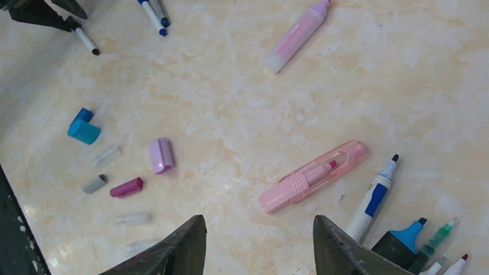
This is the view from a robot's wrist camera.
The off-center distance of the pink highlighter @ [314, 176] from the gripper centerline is 5 cm to the right.
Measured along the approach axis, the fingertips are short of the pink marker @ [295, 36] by 27 cm.
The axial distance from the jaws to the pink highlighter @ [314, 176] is 12 cm.
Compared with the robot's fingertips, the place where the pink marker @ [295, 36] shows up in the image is higher.
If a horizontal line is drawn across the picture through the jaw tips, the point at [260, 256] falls below it.
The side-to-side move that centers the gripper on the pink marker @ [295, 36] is 3 cm to the right.
